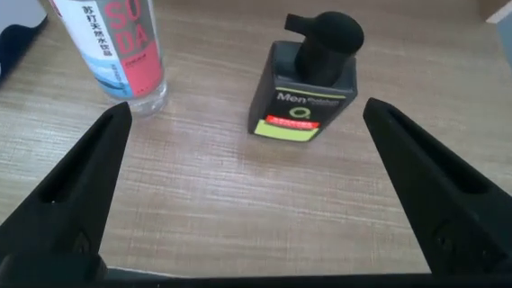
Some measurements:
Q: I'm wondering whether the bottle at (x=307, y=90) is less wide than 100 millimeters.
A: yep
